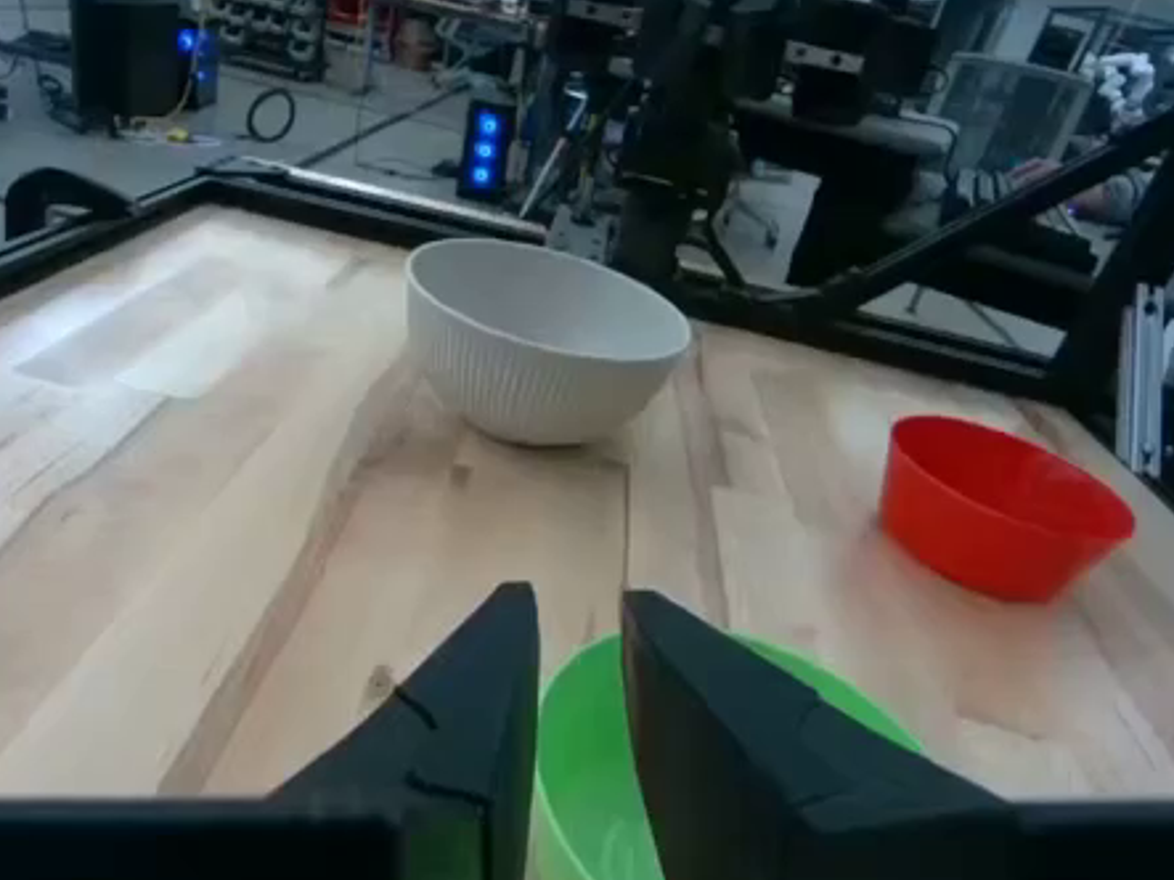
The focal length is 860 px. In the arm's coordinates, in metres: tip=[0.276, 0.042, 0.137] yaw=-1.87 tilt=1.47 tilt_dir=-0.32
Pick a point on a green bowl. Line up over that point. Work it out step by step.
Green bowl: pixel (581, 793)
Spot straight below the gripper: below the image
Gap right in the image ≈ 0.037 m
Gap up in the image ≈ 0.096 m
Image right, in the arm's axes = (cos(yaw), sin(yaw)) = (cos(-1.87), sin(-1.87)) = (-0.295, -0.956)
Image up, in the arm's axes = (-sin(yaw), cos(yaw)) = (0.956, -0.295)
Move = gap right × image right + gap up × image up = 0.037 × (-0.295, -0.956) + 0.096 × (0.956, -0.295) = (0.081, -0.064) m
Goal = tip + move = (0.276, 0.042) + (0.081, -0.064) = (0.357, -0.022) m
Distance to move = √(0.081² + (-0.064)²) = 0.103 m
Already lined up (within 0.02 m)? 0.103 ≥ 0.02, so no
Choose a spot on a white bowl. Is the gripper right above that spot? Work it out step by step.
White bowl: pixel (510, 372)
Spot straight below the gripper: below the image
Gap right in the image ≈ 0.004 m
Gap up in the image ≈ 0.280 m
Image right, in the arm's axes = (cos(yaw), sin(yaw)) = (cos(-1.87), sin(-1.87)) = (-0.295, -0.956)
Image up, in the arm's axes = (-sin(yaw), cos(yaw)) = (0.956, -0.295)
Move = gap right × image right + gap up × image up = 0.004 × (-0.295, -0.956) + 0.280 × (0.956, -0.295) = (0.267, -0.086) m
Goal = tip + move = (0.276, 0.042) + (0.267, -0.086) = (0.543, -0.044) m
Distance to move = √(0.267² + (-0.086)²) = 0.281 m
Lined up (within 0.02 m)? 0.281 ≥ 0.02, so no
